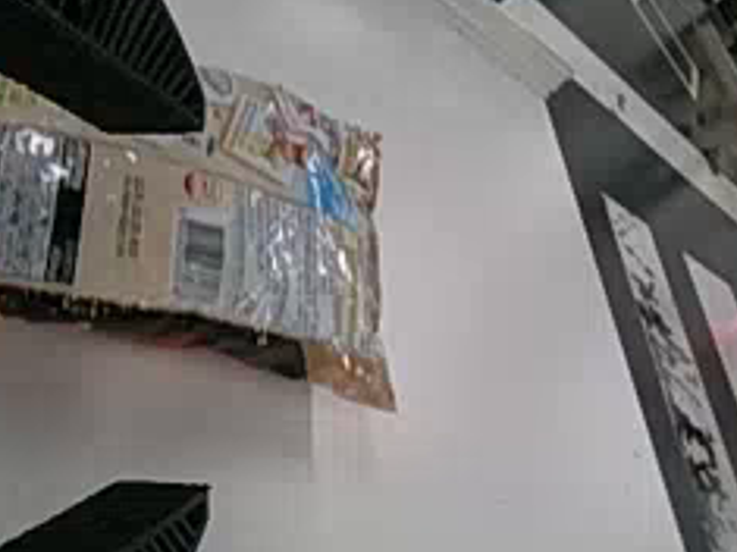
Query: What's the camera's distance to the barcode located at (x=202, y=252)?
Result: About 27.2 cm
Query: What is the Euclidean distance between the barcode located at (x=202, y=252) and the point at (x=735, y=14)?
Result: About 973.4 cm
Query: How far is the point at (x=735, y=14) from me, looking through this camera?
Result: About 814.7 cm
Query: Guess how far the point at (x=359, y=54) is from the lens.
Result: About 54.9 cm
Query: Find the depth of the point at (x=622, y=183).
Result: About 323.3 cm
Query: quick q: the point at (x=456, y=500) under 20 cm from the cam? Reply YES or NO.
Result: NO
